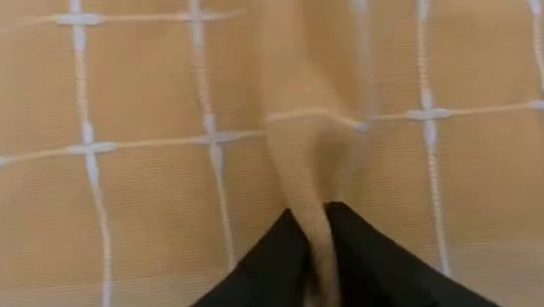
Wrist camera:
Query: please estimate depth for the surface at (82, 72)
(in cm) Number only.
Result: 10.1
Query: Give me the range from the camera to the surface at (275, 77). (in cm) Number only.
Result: 10.2
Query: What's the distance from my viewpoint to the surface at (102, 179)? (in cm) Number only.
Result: 9.9
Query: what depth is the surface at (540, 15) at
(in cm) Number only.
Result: 10.6
